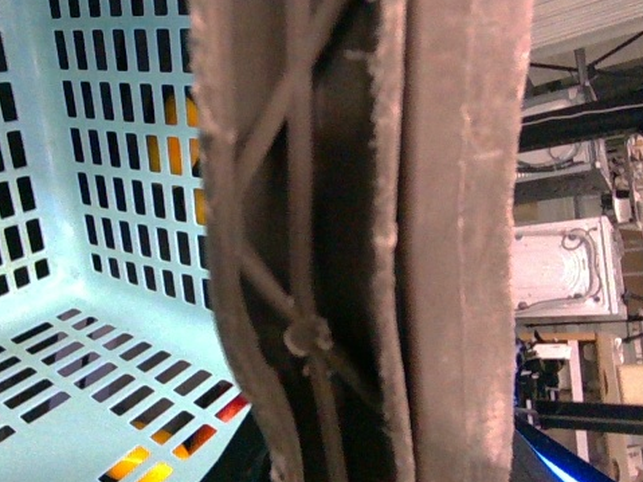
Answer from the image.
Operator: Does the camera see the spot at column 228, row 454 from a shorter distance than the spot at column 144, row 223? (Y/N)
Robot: Y
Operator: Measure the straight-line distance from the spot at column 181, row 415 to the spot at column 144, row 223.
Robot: 119 mm
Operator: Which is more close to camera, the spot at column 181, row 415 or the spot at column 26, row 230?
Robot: the spot at column 181, row 415
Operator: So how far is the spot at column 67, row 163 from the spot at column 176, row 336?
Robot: 128 mm
